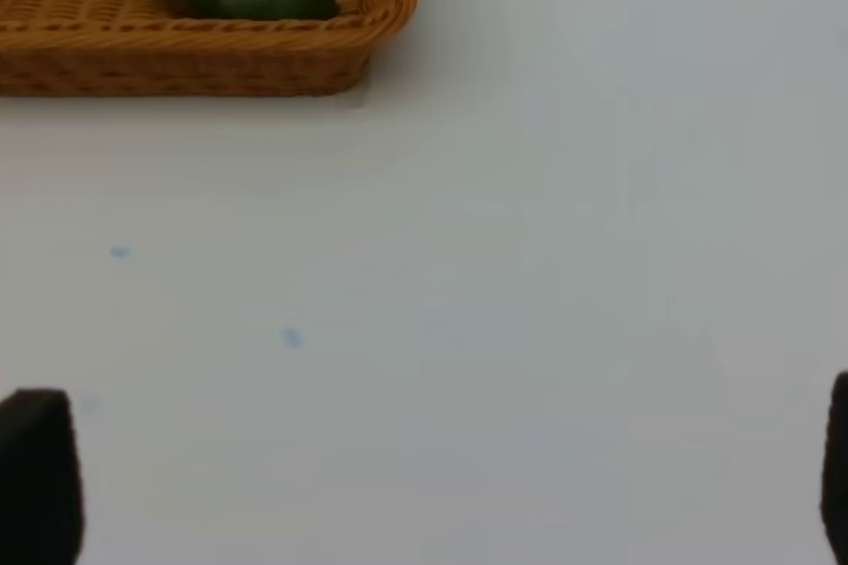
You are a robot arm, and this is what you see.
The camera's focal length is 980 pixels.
The along-axis distance from the fingertips to the orange basket seen at (148, 63) works out to 40.7 centimetres.
Compared with the fingertips, the orange basket seen at (148, 63) sits off to the side by 13.5 centimetres left.
